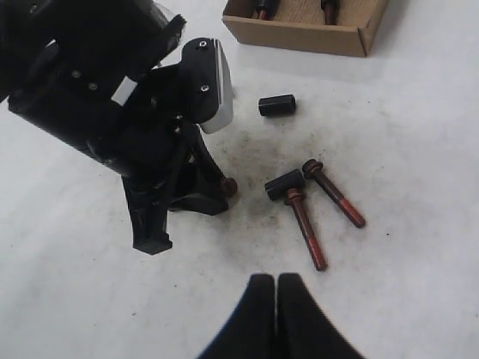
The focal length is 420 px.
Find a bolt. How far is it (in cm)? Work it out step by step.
Position in the image: (313, 172)
Edges: (307, 162), (357, 227)
Size in pixels = sqrt((357 - 307)^2 + (227 - 162)^2) = 82 px
Physical size ≈ 7.1 cm
Distance from the camera = focal length * physical size / size in pixels = 420 * 7.1 / 82 = 36.4 cm
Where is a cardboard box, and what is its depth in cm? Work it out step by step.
Position in the image: (296, 27)
Edges: (227, 28), (377, 28)
Size in pixels = 377 - 227 = 150 px
Physical size ≈ 15.6 cm
Distance from the camera = focal length * physical size / size in pixels = 420 * 15.6 / 150 = 43.7 cm
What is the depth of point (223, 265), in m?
0.379
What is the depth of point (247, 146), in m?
0.418
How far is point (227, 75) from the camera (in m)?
0.288
